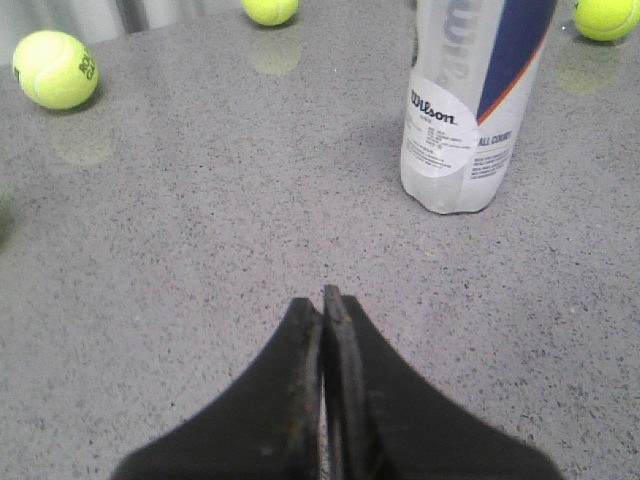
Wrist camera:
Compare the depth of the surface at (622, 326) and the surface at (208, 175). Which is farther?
the surface at (208, 175)

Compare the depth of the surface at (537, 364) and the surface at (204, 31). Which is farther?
the surface at (204, 31)

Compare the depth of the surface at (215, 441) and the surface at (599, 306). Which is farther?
the surface at (599, 306)

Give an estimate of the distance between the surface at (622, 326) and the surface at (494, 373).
8.2 cm

